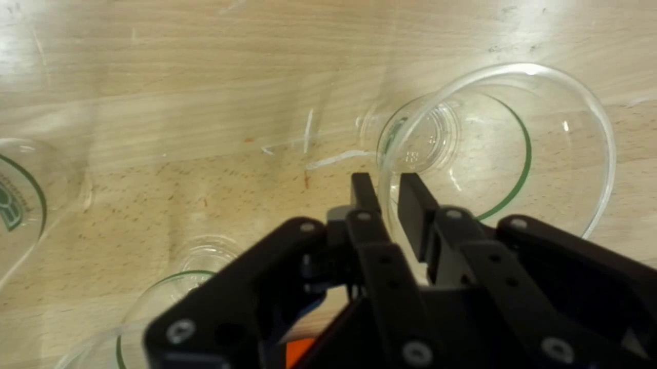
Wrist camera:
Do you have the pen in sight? no
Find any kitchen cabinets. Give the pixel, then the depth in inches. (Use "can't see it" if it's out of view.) can't see it
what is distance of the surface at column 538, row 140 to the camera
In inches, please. 10.7 in
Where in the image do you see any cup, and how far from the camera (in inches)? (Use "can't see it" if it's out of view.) column 526, row 154, 10.8 in
